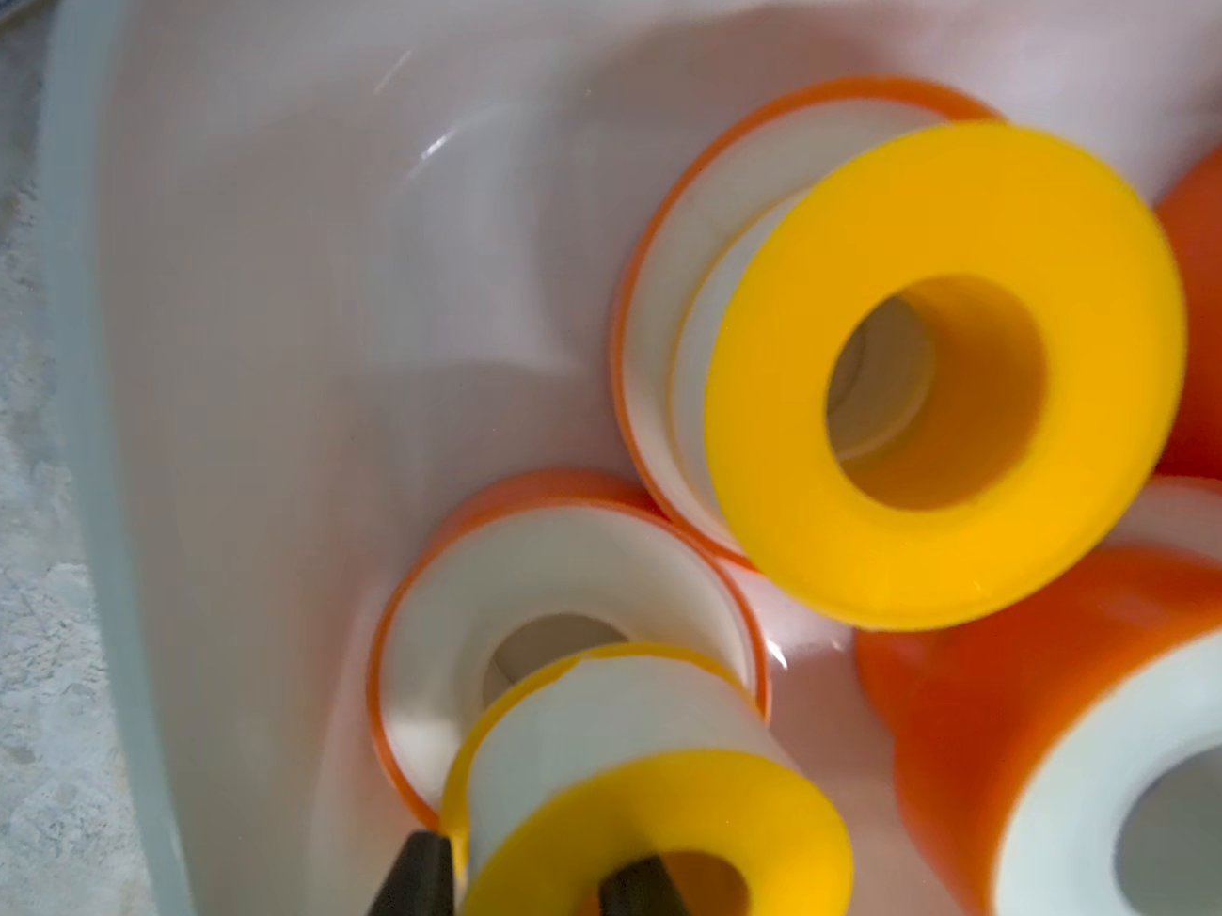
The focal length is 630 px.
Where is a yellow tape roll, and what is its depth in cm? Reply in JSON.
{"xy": [974, 219], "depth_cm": 7.2}
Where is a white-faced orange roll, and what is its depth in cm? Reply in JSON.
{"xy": [1168, 752], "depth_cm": 8.7}
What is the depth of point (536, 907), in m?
0.071
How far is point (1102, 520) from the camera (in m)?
0.080
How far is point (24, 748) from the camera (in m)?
0.155
